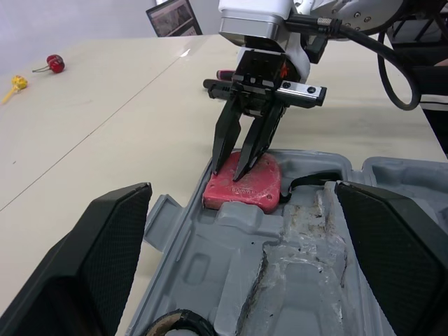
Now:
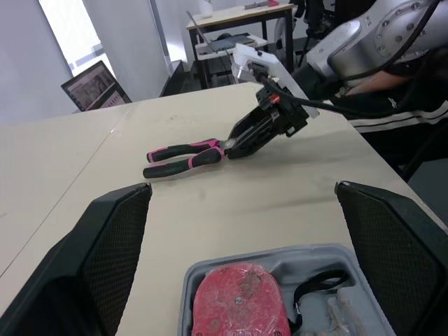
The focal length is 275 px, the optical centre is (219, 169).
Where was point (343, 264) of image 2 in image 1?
[339, 170]
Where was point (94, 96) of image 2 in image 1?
[173, 27]
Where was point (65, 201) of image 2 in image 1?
[135, 98]
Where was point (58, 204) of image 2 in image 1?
[129, 99]
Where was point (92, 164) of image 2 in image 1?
[160, 76]
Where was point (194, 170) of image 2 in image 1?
hidden
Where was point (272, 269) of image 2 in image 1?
[280, 162]
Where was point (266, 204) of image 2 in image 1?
[294, 126]
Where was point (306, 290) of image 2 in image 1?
[302, 183]
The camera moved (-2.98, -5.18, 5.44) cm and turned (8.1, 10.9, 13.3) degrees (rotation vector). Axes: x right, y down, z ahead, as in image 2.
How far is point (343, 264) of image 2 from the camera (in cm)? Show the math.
Match in image 1: (339, 170)
Lens distortion: small
Without the rotation = (339, 170) rotated by (-8.1, -10.9, -13.3) degrees = (283, 187)
Shift in y = 187 - 264 = -77 px
Pixels from centre = 187 - 169 = 18 px
Depth = (focal length * move down - pixels from centre * move ahead) / shift = (275 * (-5.18) - 18 * 5.44) / (-77) = (-1424.5 - 97.92) / (-77) = -1522.42 / (-77) = 19.8 cm
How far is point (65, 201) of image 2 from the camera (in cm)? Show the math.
Match in image 1: (135, 98)
Lens distortion: small
Without the rotation = (135, 98) rotated by (-8.1, -10.9, -13.3) degrees = (66, 162)
Shift in y = 162 - 201 = -39 px
Pixels from centre = 162 - 169 = -7 px
Depth = (focal length * move down - pixels from centre * move ahead) / shift = (275 * (-5.18) - (-7) * 5.44) / (-39) = (-1424.5 - (-38.08)) / (-39) = -1386.42 / (-39) = 35.5 cm
